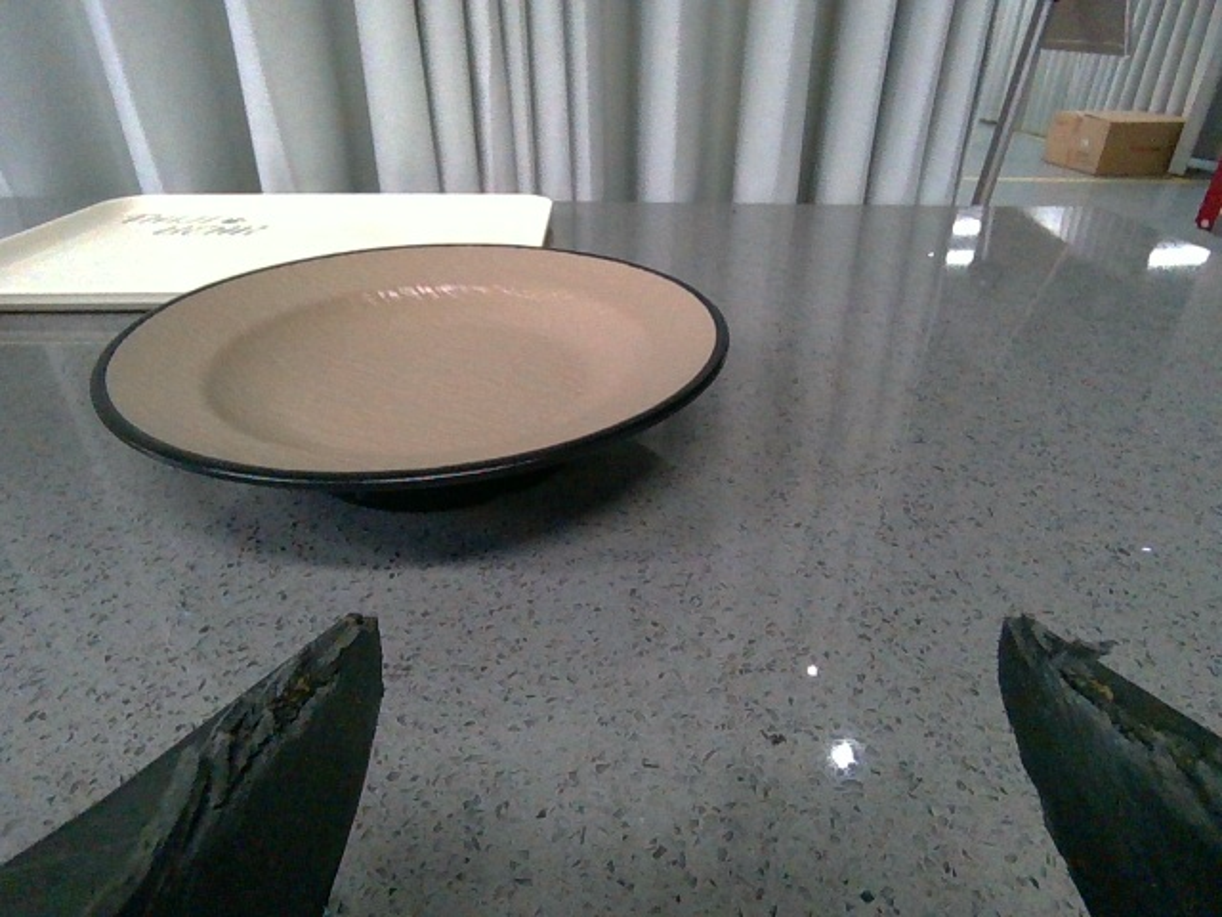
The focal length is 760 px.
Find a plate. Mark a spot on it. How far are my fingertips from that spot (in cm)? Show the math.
Where the fingertips would meet: at (671, 638), depth ≈ 10.0 cm
Plate: at (411, 352), depth ≈ 33.7 cm
Ahead = object depth − fingertip depth = 33.7 − 10.0 = 23.7 cm
Right of the fingertips ≈ -9.6 cm
Down from the fingertips ≈ -7.3 cm
Total distance = √(ahead² + right² + down²) = √(23.7² + (-9.6)² + (-7.3)²) = 26.6 cm
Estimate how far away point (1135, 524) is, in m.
0.260
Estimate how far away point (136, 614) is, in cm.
21.8
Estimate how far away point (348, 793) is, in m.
0.091
